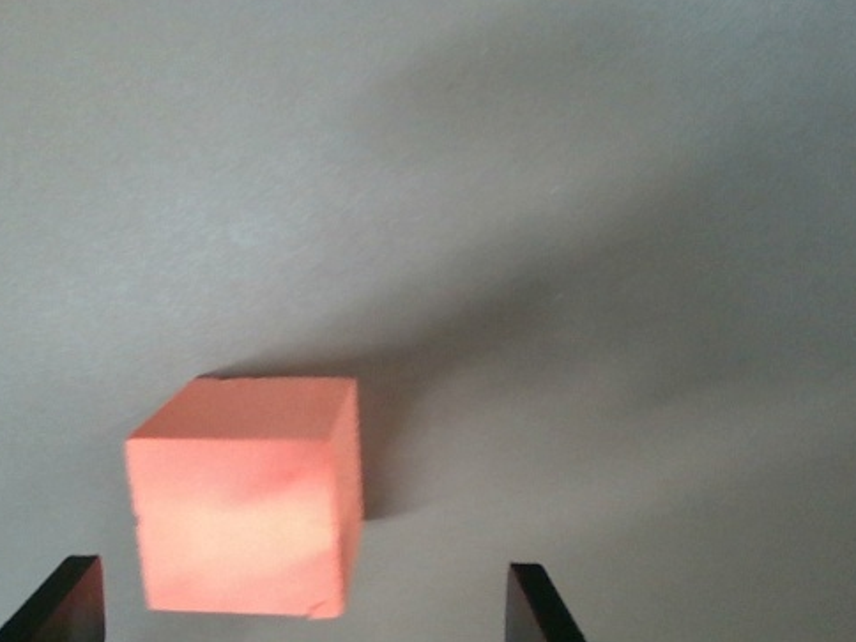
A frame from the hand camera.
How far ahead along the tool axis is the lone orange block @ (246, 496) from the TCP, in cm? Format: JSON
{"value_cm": 3.9}
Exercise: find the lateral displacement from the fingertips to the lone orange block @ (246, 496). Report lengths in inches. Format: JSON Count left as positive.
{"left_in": 0.8}
